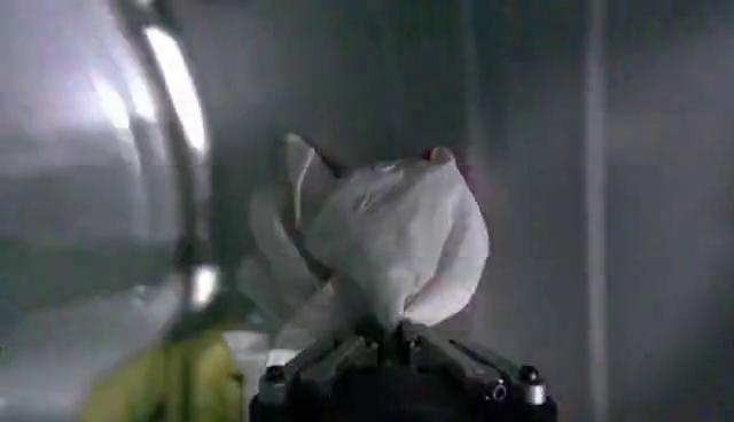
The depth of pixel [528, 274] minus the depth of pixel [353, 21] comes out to 4 cm.
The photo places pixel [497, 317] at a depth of 22 cm.
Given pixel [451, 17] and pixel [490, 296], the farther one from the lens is pixel [490, 296].
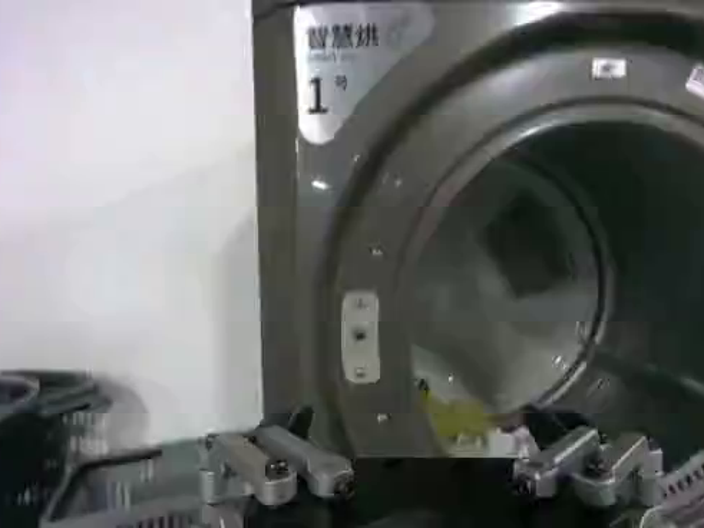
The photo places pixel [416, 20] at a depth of 15 cm.
